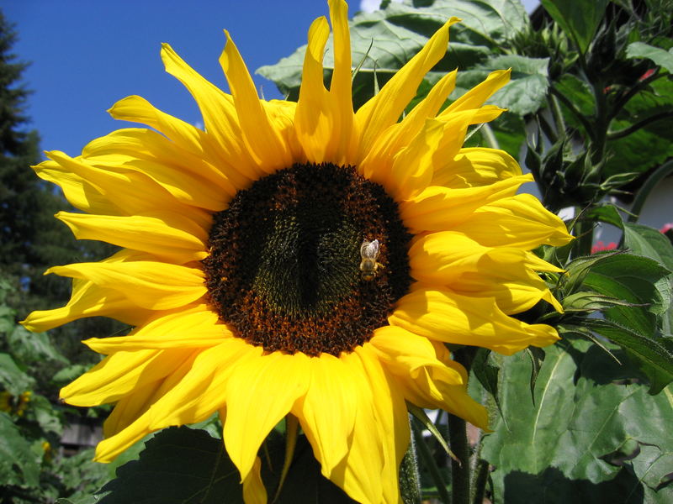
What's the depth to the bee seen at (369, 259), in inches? About 13.1 inches from the camera.
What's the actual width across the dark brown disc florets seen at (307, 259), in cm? Around 6.6 centimeters, I'd say.
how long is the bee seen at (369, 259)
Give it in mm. My estimate is 13 millimeters.
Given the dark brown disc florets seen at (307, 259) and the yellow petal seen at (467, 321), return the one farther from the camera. The dark brown disc florets is more distant.
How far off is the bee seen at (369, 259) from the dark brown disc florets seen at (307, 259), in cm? Estimated: 3.3 centimeters.
